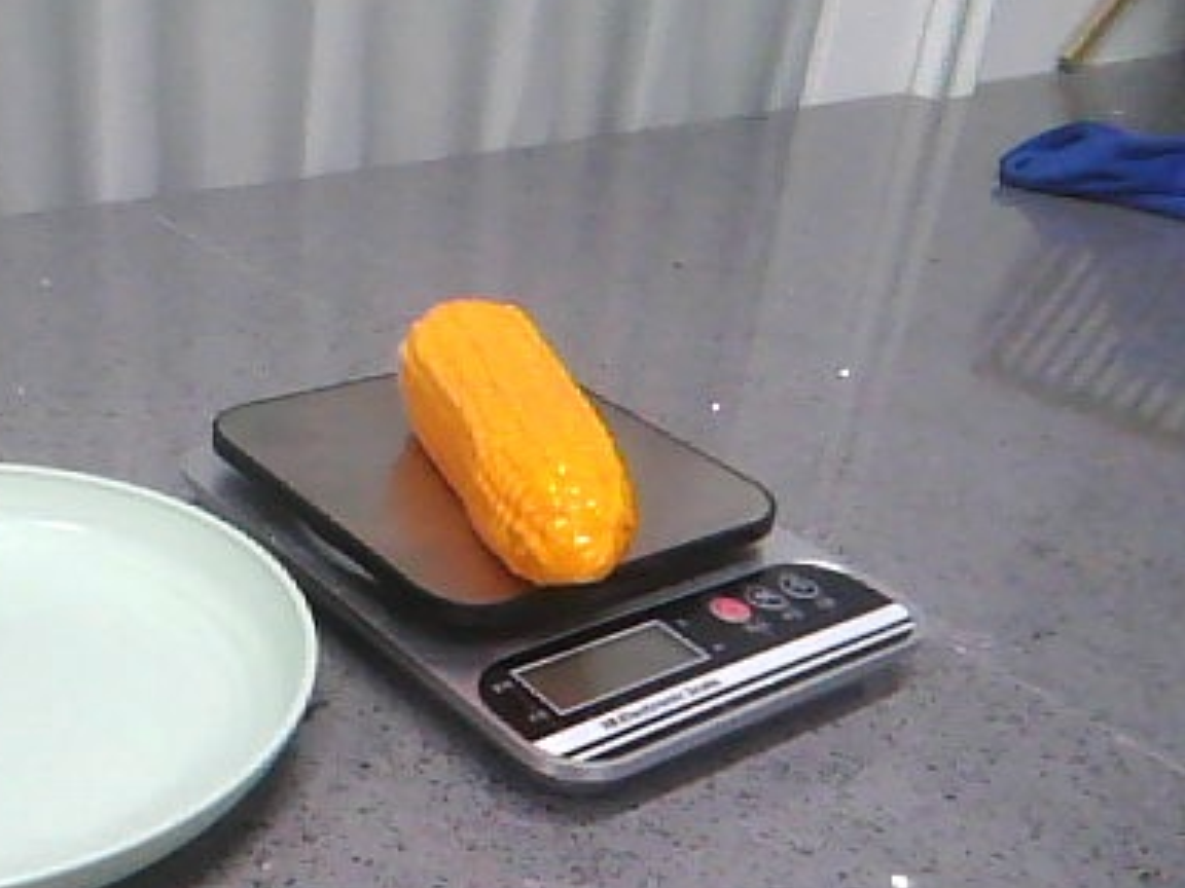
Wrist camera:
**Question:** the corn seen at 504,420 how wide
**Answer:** 4.6 centimeters

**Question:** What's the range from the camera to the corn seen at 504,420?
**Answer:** 42.2 centimeters

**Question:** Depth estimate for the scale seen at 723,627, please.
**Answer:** 43.0 centimeters

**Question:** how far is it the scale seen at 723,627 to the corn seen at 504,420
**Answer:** 8.6 centimeters

